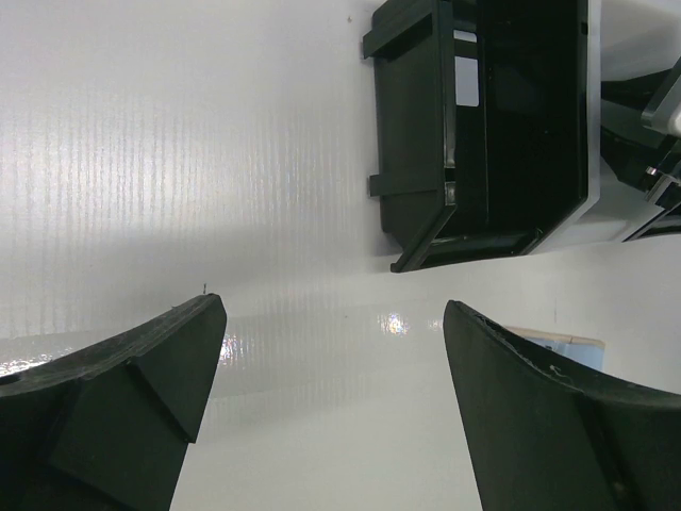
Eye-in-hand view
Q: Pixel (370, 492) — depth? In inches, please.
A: Estimated at 11.8 in.
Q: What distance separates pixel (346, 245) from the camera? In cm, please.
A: Close to 27.6 cm.
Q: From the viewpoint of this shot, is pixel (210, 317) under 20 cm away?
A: yes
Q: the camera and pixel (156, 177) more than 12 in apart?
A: no
